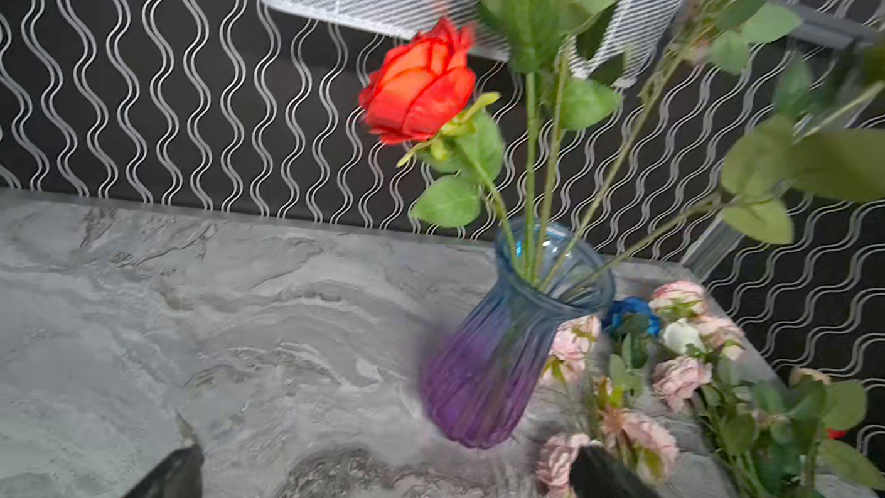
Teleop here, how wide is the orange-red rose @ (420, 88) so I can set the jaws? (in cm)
5.1
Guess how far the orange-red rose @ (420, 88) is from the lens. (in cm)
24.6
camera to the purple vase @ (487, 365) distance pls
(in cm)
38.5
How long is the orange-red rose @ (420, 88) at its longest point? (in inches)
3.2
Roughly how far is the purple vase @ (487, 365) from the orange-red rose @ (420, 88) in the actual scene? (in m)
0.246
